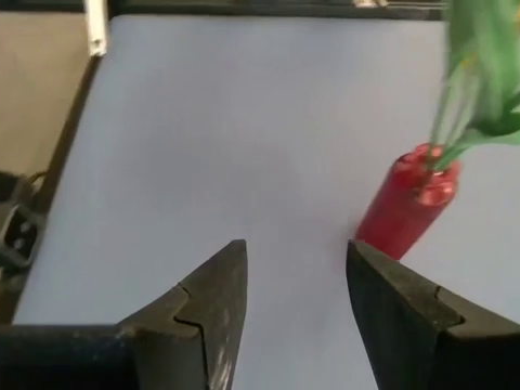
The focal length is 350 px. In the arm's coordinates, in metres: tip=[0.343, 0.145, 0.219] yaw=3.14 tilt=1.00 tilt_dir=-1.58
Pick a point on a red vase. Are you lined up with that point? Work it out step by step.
Red vase: at (416, 193)
Where the gripper would land if it went straight down: (278, 379)
Error right in the picture ≈ 0.099 m
Error up in the picture ≈ 0.103 m
Picture right, in the arm's axes = (cos(yaw), sin(yaw)) = (cos(3.14), sin(3.14)) = (-1.000, 0.002)
Picture up, in the arm's axes = (-sin(yaw), cos(yaw)) = (-0.002, -1.000)
Move = error right × picture right + error up × picture up = 0.099 × (-1.000, 0.002) + 0.103 × (-0.002, -1.000) = (-0.099, -0.103) m
Goal = tip + move = (0.343, 0.145) + (-0.099, -0.103) = (0.244, 0.042) m
Distance to move = √((-0.099)² + (-0.103)²) = 0.143 m
Lined up (within 0.02 m)? 0.143 ≥ 0.02, so no
